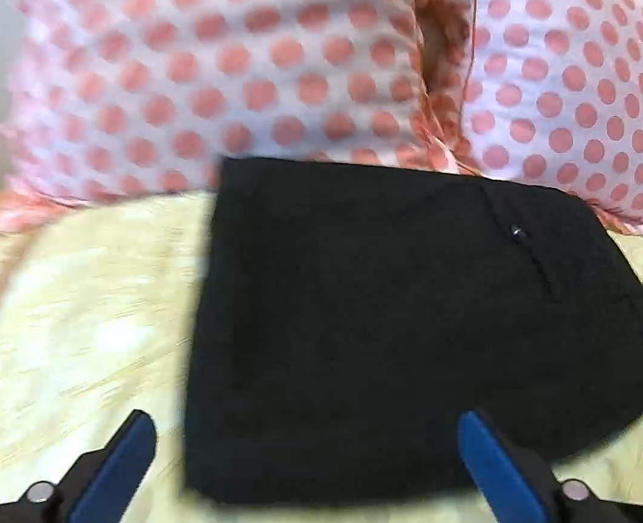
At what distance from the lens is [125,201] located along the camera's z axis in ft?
1.058

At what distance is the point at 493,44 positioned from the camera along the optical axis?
1.029ft

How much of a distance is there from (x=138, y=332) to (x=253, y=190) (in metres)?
0.122

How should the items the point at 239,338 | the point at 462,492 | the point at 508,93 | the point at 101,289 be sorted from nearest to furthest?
1. the point at 462,492
2. the point at 239,338
3. the point at 101,289
4. the point at 508,93

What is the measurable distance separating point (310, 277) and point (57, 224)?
273 mm

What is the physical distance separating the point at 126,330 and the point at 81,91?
9.17 inches

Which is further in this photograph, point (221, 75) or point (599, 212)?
point (599, 212)

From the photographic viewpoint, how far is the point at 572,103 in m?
0.292

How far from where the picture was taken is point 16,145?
1.057 feet

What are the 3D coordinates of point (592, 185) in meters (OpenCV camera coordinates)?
(0.306, -0.098, 0.333)

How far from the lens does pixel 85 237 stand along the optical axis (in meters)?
0.277

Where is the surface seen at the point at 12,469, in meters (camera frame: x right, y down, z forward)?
(-0.166, 0.104, 0.121)

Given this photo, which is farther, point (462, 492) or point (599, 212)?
point (599, 212)

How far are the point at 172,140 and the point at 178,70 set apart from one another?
0.064 meters

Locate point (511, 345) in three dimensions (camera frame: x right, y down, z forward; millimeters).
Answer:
(103, 42, 177)

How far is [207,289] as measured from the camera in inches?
7.55

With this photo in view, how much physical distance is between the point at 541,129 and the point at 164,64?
14.22 inches

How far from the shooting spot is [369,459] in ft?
0.417

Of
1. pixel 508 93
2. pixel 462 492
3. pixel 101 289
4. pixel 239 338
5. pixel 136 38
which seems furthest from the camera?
pixel 508 93

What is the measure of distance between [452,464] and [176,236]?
24.6 cm

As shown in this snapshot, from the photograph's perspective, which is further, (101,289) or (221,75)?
(221,75)

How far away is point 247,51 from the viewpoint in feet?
0.902

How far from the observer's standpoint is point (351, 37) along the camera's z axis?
286 millimetres
